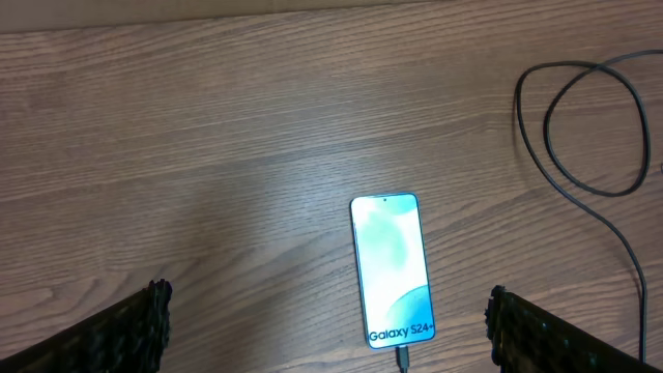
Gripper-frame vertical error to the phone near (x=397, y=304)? The gripper should go 193 millimeters down.
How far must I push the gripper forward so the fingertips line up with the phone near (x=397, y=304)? Something like 192 millimeters.
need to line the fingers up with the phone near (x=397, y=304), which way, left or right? That's right.
